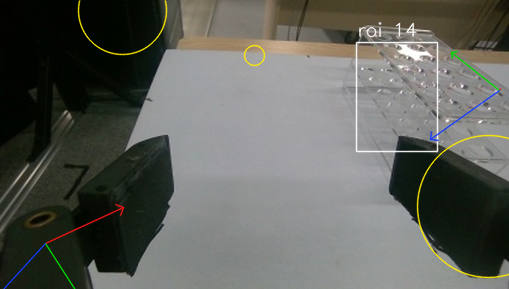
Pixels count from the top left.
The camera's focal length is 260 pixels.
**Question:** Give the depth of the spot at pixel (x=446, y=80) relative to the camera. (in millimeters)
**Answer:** ~208 mm

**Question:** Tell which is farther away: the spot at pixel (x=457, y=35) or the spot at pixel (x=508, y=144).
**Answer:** the spot at pixel (x=457, y=35)

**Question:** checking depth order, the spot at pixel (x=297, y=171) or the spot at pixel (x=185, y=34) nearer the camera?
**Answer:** the spot at pixel (x=297, y=171)

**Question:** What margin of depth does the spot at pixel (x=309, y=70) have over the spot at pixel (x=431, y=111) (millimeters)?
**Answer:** ~175 mm

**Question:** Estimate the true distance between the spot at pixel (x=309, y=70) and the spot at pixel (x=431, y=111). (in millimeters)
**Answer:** ~197 mm

